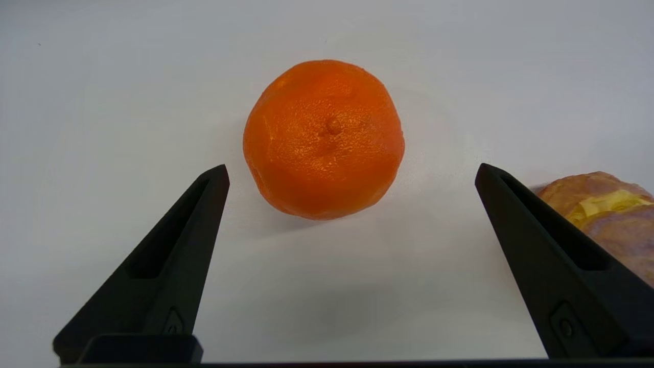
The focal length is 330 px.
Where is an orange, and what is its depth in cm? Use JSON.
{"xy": [324, 138], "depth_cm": 13.0}
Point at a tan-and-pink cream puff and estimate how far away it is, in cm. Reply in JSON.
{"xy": [603, 214], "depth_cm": 15.5}
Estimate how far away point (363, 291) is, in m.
0.196
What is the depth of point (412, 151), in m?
0.204
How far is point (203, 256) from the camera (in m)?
0.096
